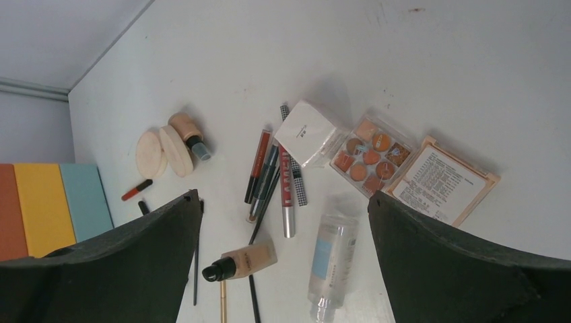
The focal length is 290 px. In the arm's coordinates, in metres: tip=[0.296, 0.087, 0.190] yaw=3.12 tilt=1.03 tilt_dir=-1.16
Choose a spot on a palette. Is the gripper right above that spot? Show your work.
Palette: pixel (375, 153)
Spot straight below the gripper: (385, 177)
Gap right in the picture ≈ -0.011 m
Gap up in the picture ≈ 0.025 m
Picture right, in the arm's axes = (cos(yaw), sin(yaw)) = (cos(3.12), sin(3.12)) = (-1.000, 0.022)
Picture up, in the arm's axes = (-sin(yaw), cos(yaw)) = (-0.022, -1.000)
Move = gap right × picture right + gap up × picture up = -0.011 × (-1.000, 0.022) + 0.025 × (-0.022, -1.000) = (0.010, -0.025) m
Target = tip + move = (0.296, 0.087) + (0.010, -0.025) = (0.306, 0.062) m
Distance to move = √(0.010² + (-0.025)²) = 0.027 m
Lined up (within 0.02 m)? 0.027 ≥ 0.02, so no
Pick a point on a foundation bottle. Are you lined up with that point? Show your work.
Foundation bottle: pixel (242, 262)
Spot straight below the gripper: (385, 177)
Gap right in the picture ≈ -0.148 m
Gap up in the picture ≈ -0.100 m
Picture right, in the arm's axes = (cos(yaw), sin(yaw)) = (cos(3.12), sin(3.12)) = (-1.000, 0.022)
Picture up, in the arm's axes = (-sin(yaw), cos(yaw)) = (-0.022, -1.000)
Move = gap right × picture right + gap up × picture up = -0.148 × (-1.000, 0.022) + (-0.100) × (-0.022, -1.000) = (0.150, 0.097) m
Target = tip + move = (0.296, 0.087) + (0.150, 0.097) = (0.446, 0.184) m
Distance to move = √(0.150² + 0.097²) = 0.179 m
Lined up (within 0.02 m)? 0.179 ≥ 0.02, so no
